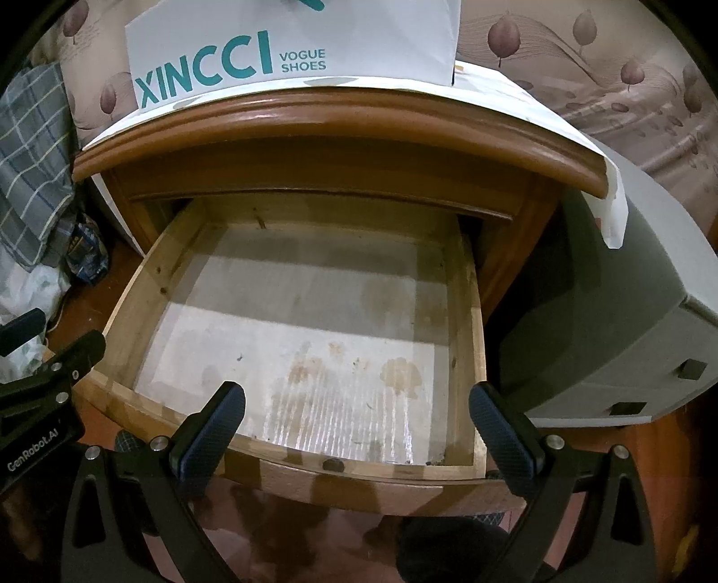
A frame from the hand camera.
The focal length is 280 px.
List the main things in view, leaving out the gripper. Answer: wooden table, open drawer, white shoe box or bag, grey case, plaid cloth, patterned curtain
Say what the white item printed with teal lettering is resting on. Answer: the cloth-covered wooden table
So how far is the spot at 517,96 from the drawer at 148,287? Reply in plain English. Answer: The 3D distance between the spot at 517,96 and the drawer at 148,287 comes to 43.3 cm.
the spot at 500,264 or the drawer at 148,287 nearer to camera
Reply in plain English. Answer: Of the spot at 500,264 and the drawer at 148,287, the camera is closer to the spot at 500,264.
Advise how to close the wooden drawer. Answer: Push its front evenly inward, keeping the gripper fingers clear of the gap.
